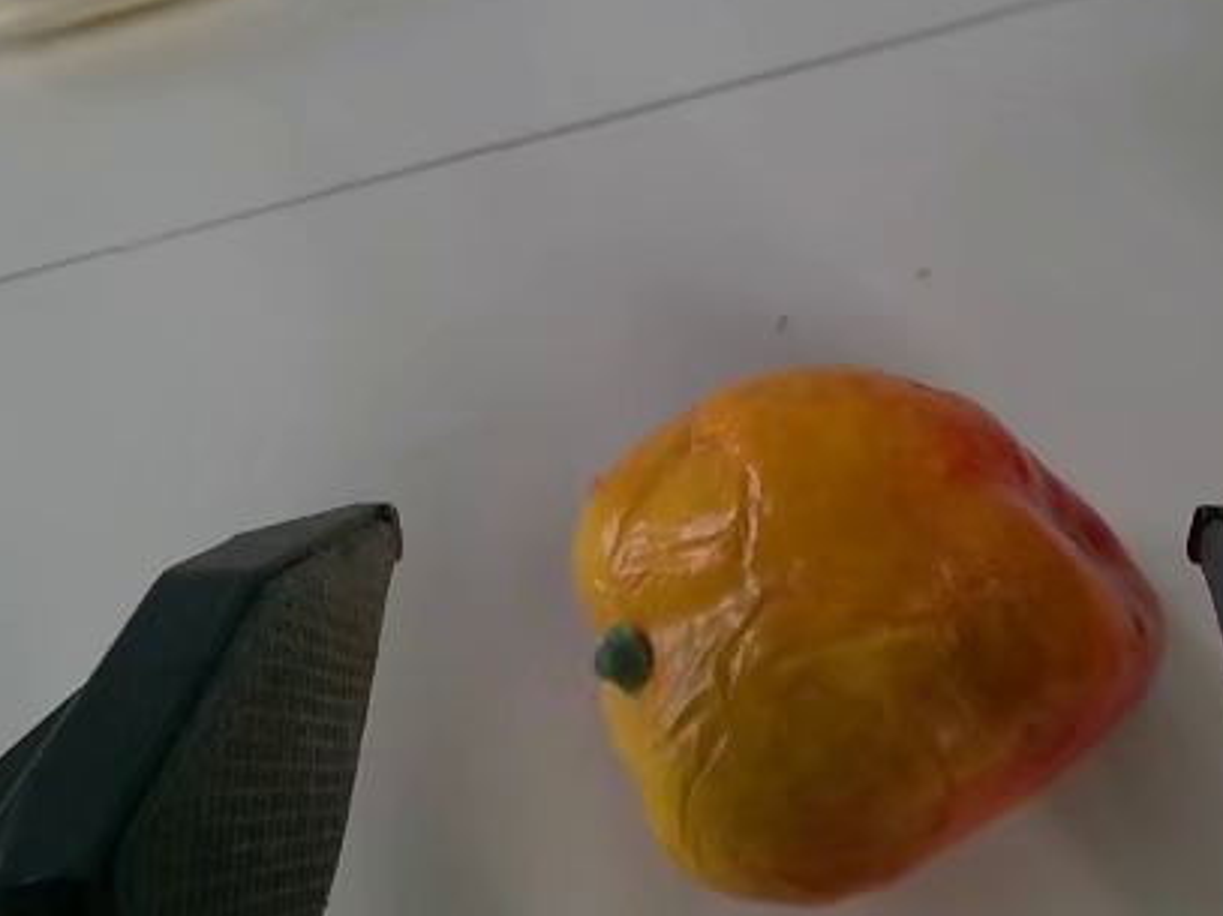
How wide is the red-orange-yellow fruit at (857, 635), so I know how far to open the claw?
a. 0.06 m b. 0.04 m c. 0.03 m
a.

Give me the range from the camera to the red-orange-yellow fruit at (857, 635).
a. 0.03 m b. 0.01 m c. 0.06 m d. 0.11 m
d.

